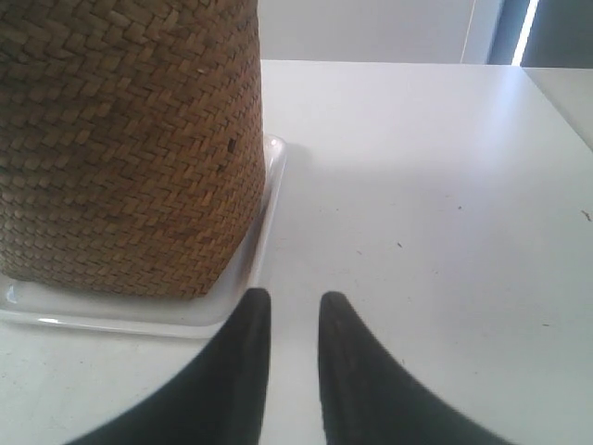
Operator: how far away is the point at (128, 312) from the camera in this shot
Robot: About 12 in from the camera.
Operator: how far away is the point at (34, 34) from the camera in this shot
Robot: About 7 in from the camera.
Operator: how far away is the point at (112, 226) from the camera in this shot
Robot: About 10 in from the camera.
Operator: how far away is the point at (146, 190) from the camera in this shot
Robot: About 10 in from the camera.
